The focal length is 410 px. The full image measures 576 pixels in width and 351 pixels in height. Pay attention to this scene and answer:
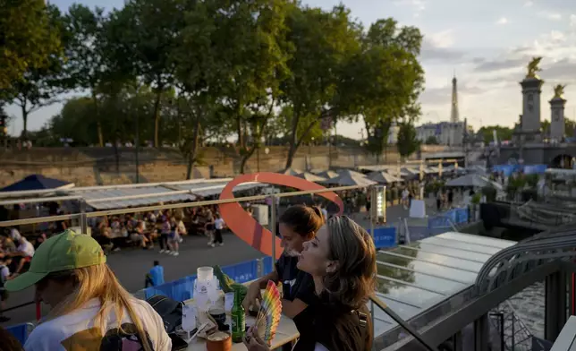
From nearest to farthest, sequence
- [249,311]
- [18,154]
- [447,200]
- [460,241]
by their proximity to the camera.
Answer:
[249,311], [460,241], [18,154], [447,200]

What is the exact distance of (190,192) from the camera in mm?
13883

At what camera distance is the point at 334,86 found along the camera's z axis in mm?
31016

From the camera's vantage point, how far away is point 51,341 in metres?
1.79

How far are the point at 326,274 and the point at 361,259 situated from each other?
0.22m

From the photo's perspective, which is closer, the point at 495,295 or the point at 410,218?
the point at 495,295

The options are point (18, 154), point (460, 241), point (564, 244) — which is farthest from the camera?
point (18, 154)

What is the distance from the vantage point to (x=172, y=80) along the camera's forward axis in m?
26.4

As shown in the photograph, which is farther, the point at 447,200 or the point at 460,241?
the point at 447,200

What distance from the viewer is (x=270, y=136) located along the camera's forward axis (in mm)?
66688

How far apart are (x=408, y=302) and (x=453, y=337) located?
3.14 feet

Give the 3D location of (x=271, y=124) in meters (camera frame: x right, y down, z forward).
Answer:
(-2.47, -7.69, 61.50)

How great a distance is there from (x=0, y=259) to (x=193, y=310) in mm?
10514

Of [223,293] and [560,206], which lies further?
[560,206]

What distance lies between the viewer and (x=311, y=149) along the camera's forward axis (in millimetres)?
44688

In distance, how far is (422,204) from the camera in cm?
1927

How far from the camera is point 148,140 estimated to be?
163ft

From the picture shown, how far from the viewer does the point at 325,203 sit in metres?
23.8

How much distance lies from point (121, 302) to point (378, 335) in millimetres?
4081

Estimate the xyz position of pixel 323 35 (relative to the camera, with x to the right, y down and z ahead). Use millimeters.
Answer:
(2430, -9629, 28297)

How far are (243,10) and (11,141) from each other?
25435 mm

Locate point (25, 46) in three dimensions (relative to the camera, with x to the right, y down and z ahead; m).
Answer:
(-12.48, -6.15, 19.56)

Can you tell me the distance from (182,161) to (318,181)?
1229 cm
